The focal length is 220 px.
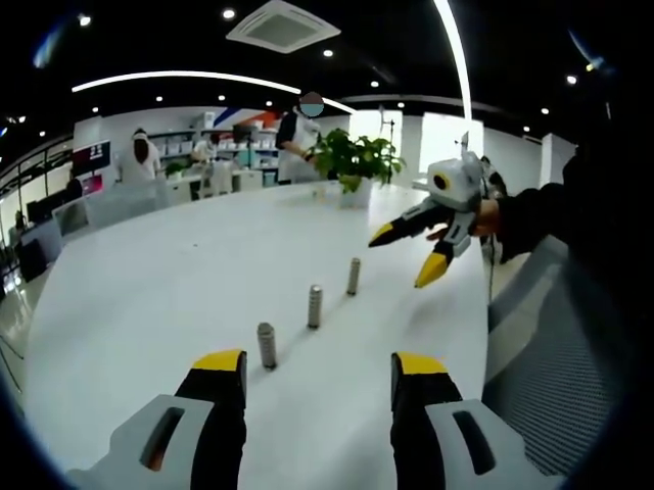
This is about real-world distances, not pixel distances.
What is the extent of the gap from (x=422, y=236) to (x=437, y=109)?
4994mm

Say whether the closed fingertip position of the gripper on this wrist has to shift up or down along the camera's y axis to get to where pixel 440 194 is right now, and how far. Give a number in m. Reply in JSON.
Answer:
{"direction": "up", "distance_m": 0.143}

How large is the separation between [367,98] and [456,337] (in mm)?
5504

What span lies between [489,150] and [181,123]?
264.14 inches

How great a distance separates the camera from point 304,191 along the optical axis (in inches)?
46.94

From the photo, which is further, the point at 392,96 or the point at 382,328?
the point at 392,96

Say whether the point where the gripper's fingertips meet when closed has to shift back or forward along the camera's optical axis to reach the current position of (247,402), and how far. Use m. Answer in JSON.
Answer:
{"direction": "forward", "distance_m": 0.037}

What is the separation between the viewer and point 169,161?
3291mm

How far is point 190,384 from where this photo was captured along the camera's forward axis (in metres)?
0.06

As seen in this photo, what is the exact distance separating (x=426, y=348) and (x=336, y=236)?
38.0 centimetres

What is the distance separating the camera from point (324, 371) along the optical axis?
197mm

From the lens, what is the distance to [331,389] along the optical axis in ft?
0.58

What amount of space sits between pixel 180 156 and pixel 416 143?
5198 millimetres

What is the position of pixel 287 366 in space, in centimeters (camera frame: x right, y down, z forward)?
(-3.9, 11.7, 19.8)

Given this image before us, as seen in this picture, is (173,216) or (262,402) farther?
(173,216)

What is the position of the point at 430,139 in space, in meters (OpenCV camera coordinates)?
(2.369, -2.572, 3.995)

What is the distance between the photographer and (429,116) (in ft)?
12.58

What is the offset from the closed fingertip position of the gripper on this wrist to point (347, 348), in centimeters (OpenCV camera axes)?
(2.1, 4.9, 11.0)

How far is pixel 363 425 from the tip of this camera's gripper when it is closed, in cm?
9.7

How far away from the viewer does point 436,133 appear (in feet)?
12.69

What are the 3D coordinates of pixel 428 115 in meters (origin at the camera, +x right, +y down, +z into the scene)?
(2.367, -3.161, 3.842)

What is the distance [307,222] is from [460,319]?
0.50m

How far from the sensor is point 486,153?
3.39 metres

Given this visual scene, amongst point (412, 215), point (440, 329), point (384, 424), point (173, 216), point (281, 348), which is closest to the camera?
point (384, 424)

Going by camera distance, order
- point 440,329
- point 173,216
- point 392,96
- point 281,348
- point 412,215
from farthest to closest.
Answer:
1. point 392,96
2. point 173,216
3. point 412,215
4. point 440,329
5. point 281,348

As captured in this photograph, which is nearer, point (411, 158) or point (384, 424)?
point (384, 424)

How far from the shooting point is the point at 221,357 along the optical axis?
0.287 feet
